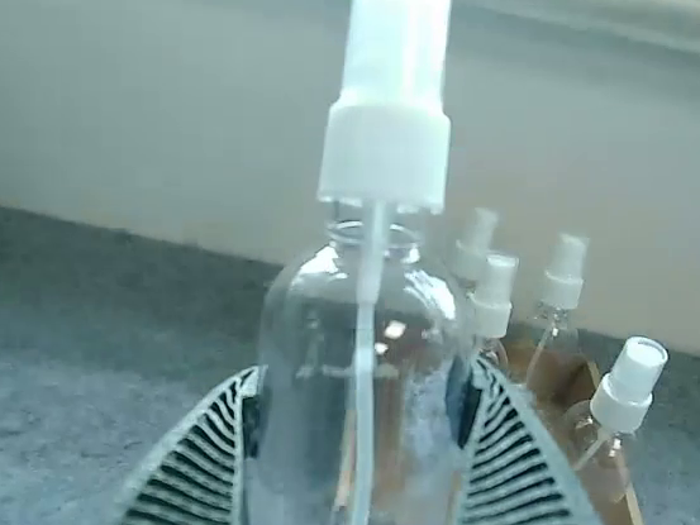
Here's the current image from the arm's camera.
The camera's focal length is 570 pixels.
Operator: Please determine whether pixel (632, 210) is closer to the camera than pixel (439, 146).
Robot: Nope.
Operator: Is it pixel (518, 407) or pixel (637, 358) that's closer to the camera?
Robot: pixel (518, 407)
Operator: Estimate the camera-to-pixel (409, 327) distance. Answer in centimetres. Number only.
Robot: 13.0
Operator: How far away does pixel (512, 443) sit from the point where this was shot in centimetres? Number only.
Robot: 11.9
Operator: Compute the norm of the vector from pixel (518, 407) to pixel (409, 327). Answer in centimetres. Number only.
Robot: 3.1
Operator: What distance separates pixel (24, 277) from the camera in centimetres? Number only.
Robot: 44.6
